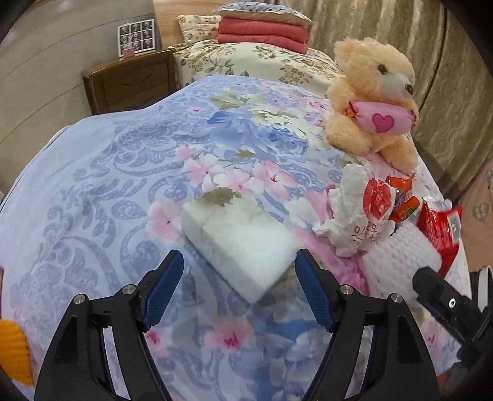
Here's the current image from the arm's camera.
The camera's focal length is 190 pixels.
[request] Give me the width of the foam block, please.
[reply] ~5.1 centimetres
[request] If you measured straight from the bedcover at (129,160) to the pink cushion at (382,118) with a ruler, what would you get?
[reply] ~31.8 centimetres
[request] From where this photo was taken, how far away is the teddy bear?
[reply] ~18.1 centimetres
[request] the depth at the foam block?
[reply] ~11.5 centimetres
